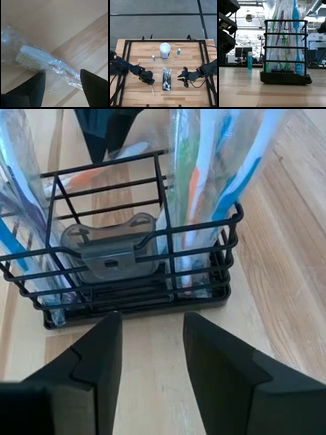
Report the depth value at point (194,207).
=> About 16.2 centimetres from the camera.
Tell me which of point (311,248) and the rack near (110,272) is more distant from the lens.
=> Probably point (311,248).
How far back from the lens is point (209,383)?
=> It's 8.1 centimetres away.
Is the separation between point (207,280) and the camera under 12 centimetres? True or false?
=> False
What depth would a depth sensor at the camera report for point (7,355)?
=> Somewhere near 23.5 centimetres.
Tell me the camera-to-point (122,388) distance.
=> Around 21.5 centimetres.
